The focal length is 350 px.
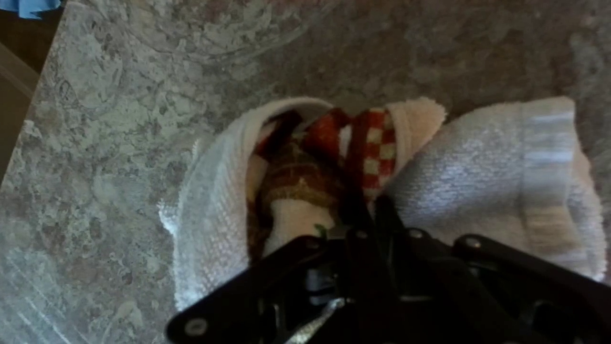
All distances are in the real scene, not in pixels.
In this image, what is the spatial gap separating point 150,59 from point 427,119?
0.557 feet

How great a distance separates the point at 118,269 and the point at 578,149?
274mm

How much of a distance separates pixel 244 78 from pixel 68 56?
0.13m

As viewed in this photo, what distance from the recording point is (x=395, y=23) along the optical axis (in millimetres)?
165

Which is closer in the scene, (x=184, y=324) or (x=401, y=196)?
(x=184, y=324)

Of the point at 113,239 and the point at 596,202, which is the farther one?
the point at 113,239

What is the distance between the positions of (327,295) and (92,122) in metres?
0.20

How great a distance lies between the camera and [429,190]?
0.14m

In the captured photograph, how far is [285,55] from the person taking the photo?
7.42 inches

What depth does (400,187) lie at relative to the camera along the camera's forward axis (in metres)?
0.15

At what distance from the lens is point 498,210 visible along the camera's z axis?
0.14 metres

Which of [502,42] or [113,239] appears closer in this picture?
[502,42]

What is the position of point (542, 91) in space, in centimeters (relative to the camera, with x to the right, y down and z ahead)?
(10.0, -3.5, 15.0)

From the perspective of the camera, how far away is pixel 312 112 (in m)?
0.17

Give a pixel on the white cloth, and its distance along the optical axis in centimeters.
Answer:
(210, 233), 13.4 centimeters

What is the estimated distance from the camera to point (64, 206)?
254 mm

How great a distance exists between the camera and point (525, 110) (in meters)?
0.13

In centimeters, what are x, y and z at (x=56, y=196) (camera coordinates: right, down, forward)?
(-18.4, 1.6, 25.6)
